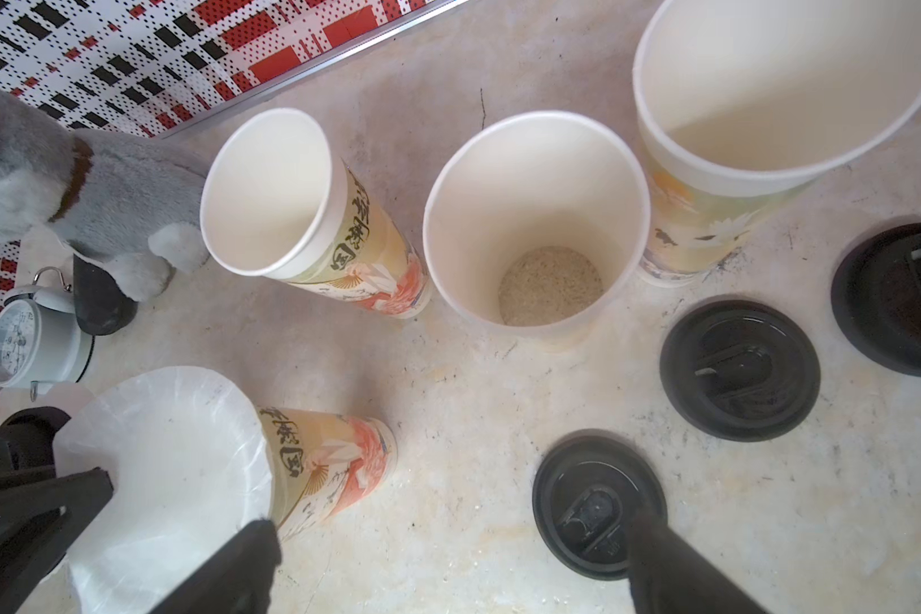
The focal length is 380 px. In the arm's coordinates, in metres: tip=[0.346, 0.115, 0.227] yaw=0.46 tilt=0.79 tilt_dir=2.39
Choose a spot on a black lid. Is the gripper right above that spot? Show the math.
Black lid: at (600, 506)
Going straight down, the gripper lands at: (541, 481)
Gap right in the image ≈ 0.039 m
Gap up in the image ≈ -0.014 m
Image right, in the arm's axes = (cos(yaw), sin(yaw)) = (cos(0.46), sin(0.46)) = (0.896, 0.444)
Image up, in the arm's axes = (-sin(yaw), cos(yaw)) = (-0.444, 0.896)
Move = gap right · image right + gap up · image up = 0.039 · (0.896, 0.444) + (-0.014) · (-0.444, 0.896) = (0.041, 0.005) m
Target = tip + move = (0.346, 0.115) + (0.041, 0.005) = (0.387, 0.120) m
Distance to move = √(0.041² + 0.005²) = 0.041 m
Lined up (within 0.02 m)? 0.041 ≥ 0.02, so no
